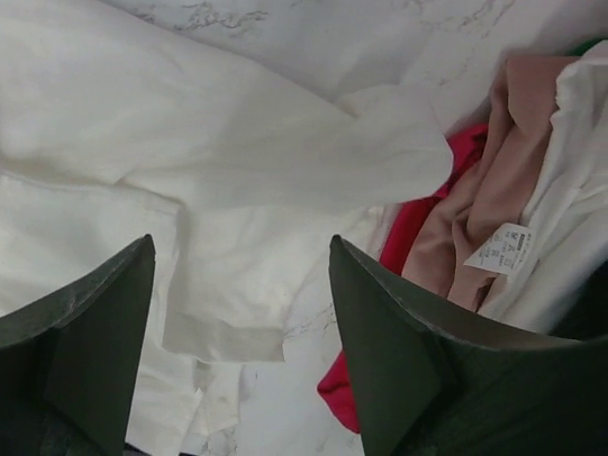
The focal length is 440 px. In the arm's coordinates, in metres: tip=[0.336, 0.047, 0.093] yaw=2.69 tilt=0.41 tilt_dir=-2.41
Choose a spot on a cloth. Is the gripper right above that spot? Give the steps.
Cloth: pixel (466, 144)
Spot straight below the gripper: (219, 169)
Offset right in the image ≈ 0.129 m
Offset up in the image ≈ 0.002 m
Image right, in the arm's axes = (cos(yaw), sin(yaw)) = (cos(2.69), sin(2.69)) = (-0.900, 0.436)
Image up, in the arm's axes = (-sin(yaw), cos(yaw)) = (-0.436, -0.900)
Move = offset right × image right + offset up × image up = 0.129 × (-0.900, 0.436) + 0.002 × (-0.436, -0.900) = (-0.117, 0.054) m
New position = tip + move = (0.336, 0.047) + (-0.117, 0.054) = (0.219, 0.101) m
Distance to move = √((-0.117)² + 0.054²) = 0.129 m
Lined up (within 0.02 m)? 0.129 ≥ 0.02, so no
